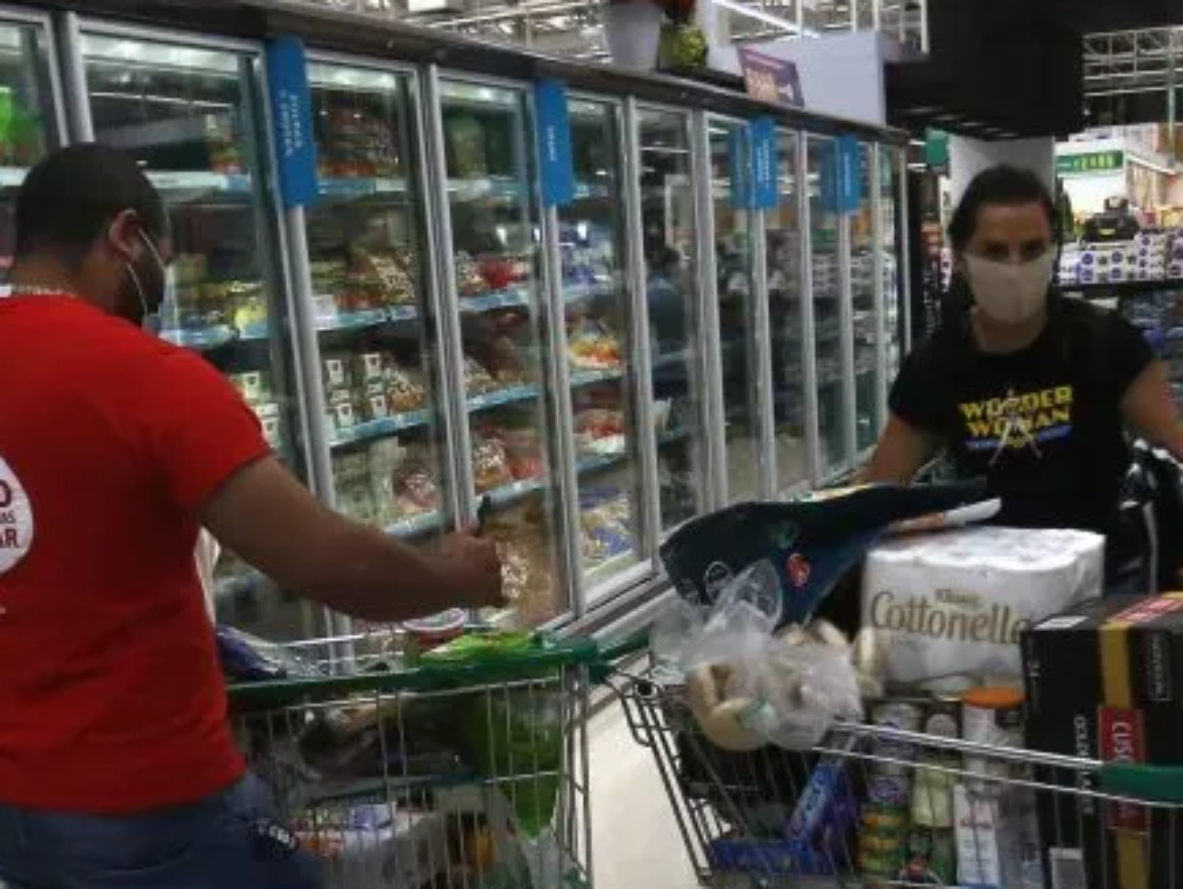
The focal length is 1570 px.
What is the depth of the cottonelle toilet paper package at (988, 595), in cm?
228.9
